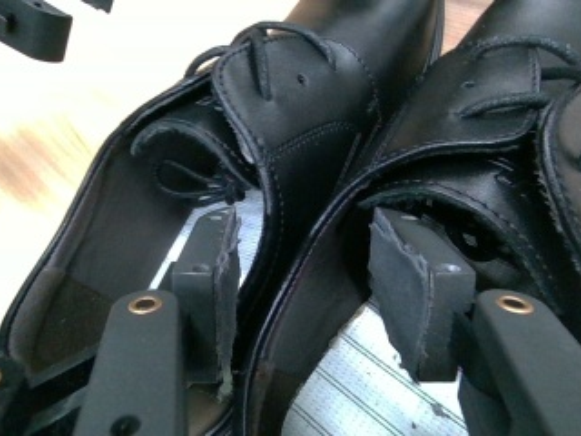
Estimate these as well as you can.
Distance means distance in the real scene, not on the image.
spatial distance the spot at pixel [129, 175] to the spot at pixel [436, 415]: 0.156 m
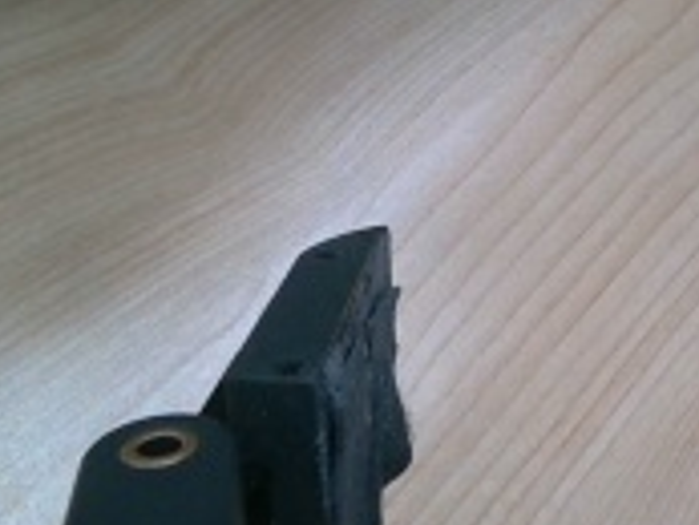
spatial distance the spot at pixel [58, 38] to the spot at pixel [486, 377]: 0.120 m
